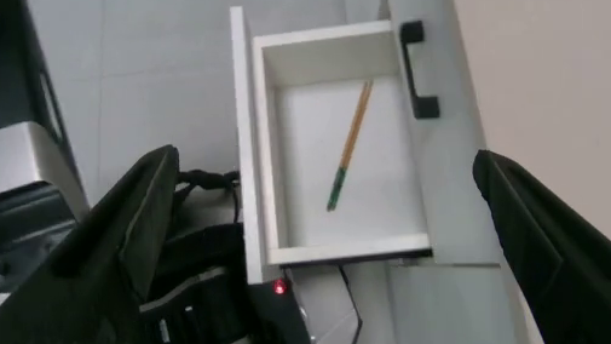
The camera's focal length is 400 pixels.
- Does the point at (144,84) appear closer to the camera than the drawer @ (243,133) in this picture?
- no
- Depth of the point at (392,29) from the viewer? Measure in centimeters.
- 51.3 cm
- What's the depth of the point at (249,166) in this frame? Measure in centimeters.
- 50.8 cm
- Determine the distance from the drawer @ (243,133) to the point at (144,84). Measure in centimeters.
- 87.1 cm
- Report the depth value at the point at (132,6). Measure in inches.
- 51.5 in
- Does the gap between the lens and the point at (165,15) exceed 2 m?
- no
